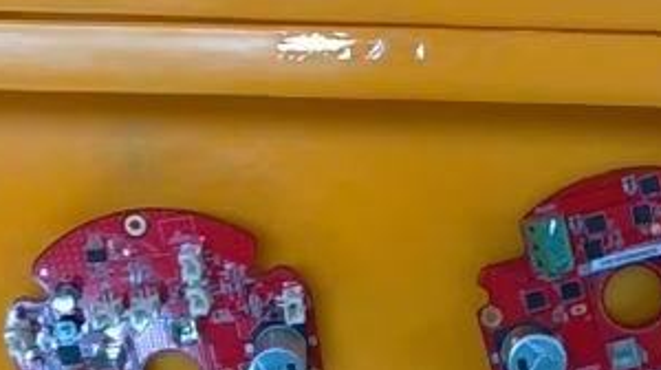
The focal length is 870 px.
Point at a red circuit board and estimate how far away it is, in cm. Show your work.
Position in the image: (124, 294)
Opposite edges: (17, 367), (313, 318)
Apparent span = √((313 - 17)² + (367 - 318)²) = 300 px
True span ≈ 9.1 cm
Depth = focal length · true span / apparent span = 870 · 9.1 / 300 = 26.4 cm
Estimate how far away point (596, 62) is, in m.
0.183
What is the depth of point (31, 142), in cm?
25.3
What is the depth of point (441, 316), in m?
0.261
